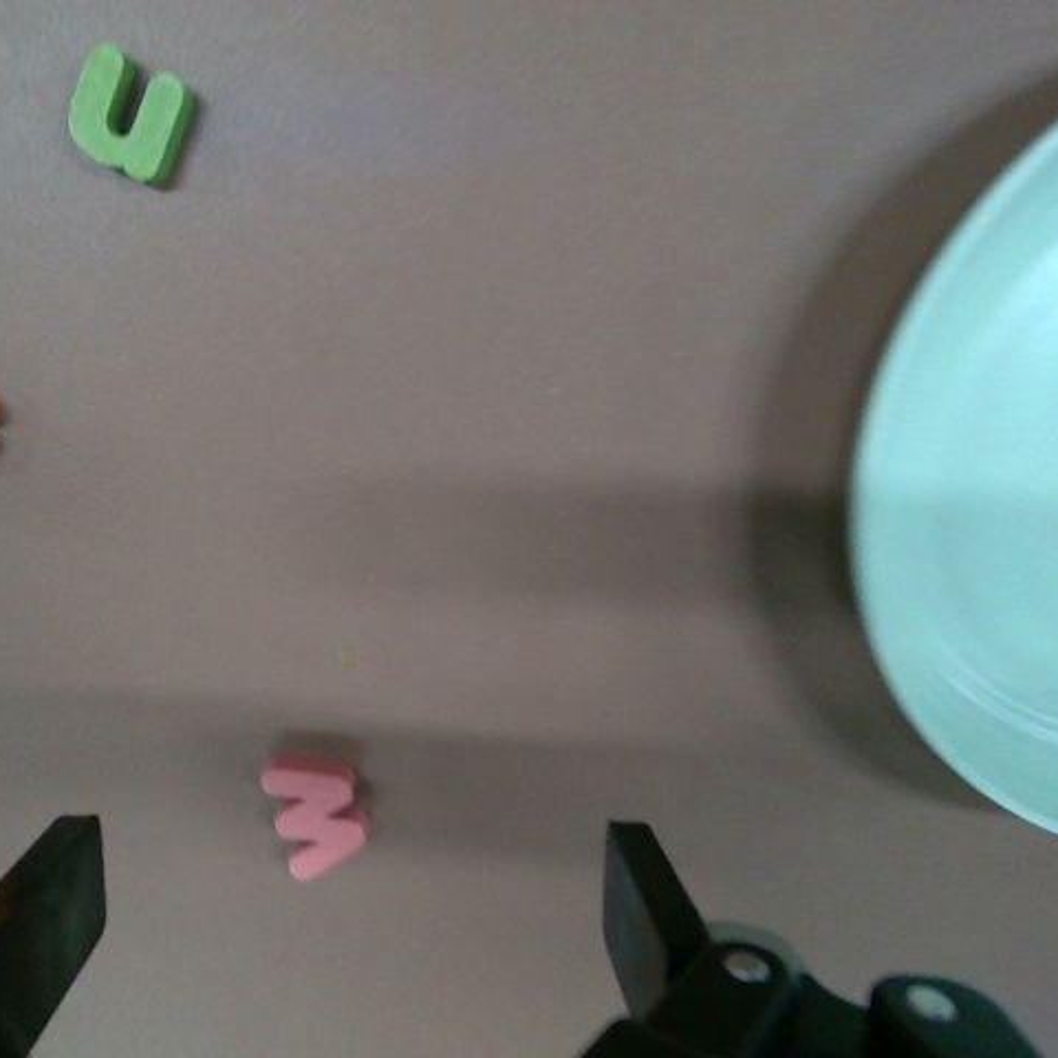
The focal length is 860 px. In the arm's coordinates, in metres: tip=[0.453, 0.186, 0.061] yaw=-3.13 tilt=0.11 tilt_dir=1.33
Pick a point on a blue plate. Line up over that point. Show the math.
Blue plate: at (988, 450)
Where the gripper would land: (382, 691)
Error right in the picture ≈ 0.150 m
Error up in the picture ≈ 0.066 m
Picture right, in the arm's axes = (cos(yaw), sin(yaw)) = (cos(-3.13), sin(-3.13)) = (-1.000, -0.012)
Picture up, in the arm's axes = (-sin(yaw), cos(yaw)) = (0.012, -1.000)
Move = error right · picture right + error up · picture up = 0.150 · (-1.000, -0.012) + 0.066 · (0.012, -1.000) = (-0.149, -0.068) m
Goal = tip + move = (0.453, 0.186) + (-0.149, -0.068) = (0.304, 0.118) m
Distance to move = √((-0.149)² + (-0.068)²) = 0.164 m
Lined up before moving (within 0.02 m)? 0.164 ≥ 0.02, so no
